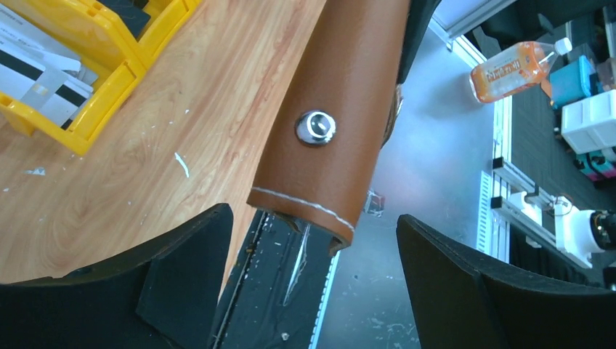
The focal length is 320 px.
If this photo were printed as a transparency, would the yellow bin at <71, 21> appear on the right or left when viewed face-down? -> Right
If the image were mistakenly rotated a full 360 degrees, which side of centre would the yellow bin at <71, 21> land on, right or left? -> Left
